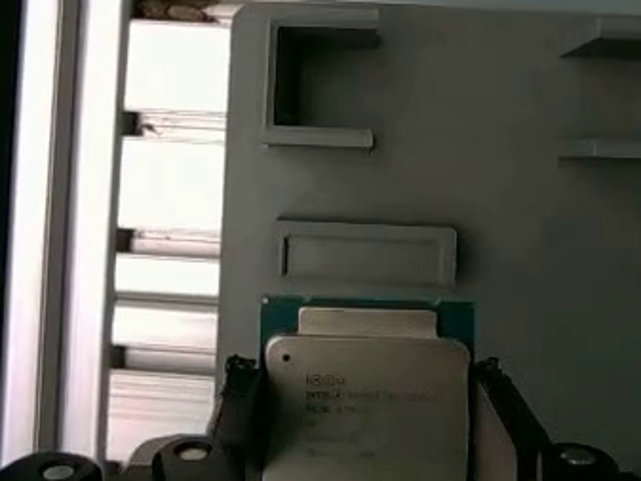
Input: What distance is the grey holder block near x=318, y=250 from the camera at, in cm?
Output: approximately 23.7 cm
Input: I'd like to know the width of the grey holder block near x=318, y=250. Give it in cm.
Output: approximately 1.8 cm
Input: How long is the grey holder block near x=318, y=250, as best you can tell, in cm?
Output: approximately 5.5 cm
